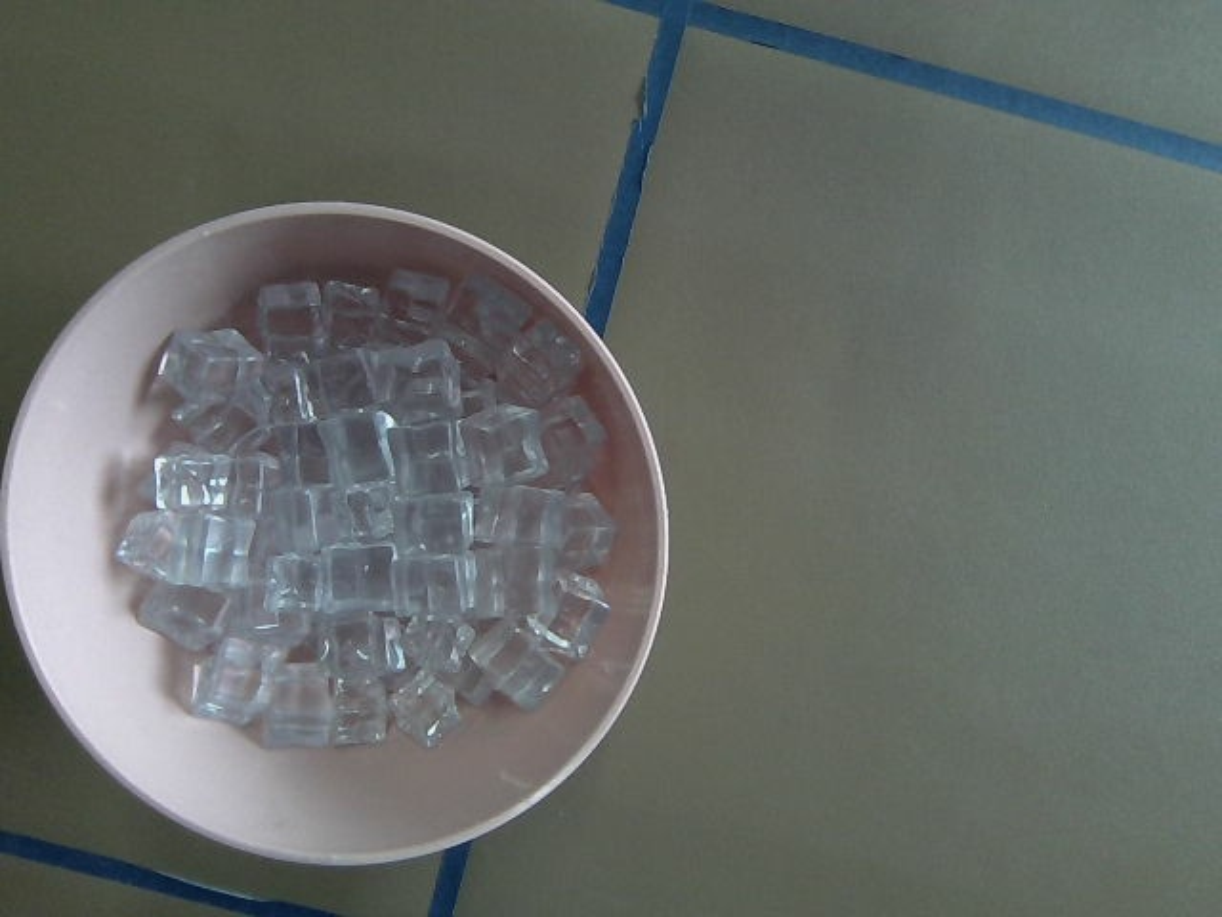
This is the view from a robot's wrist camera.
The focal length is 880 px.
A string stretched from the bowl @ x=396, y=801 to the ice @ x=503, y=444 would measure 129 mm.
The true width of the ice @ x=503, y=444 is 25 mm.
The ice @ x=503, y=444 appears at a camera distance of 301 mm.
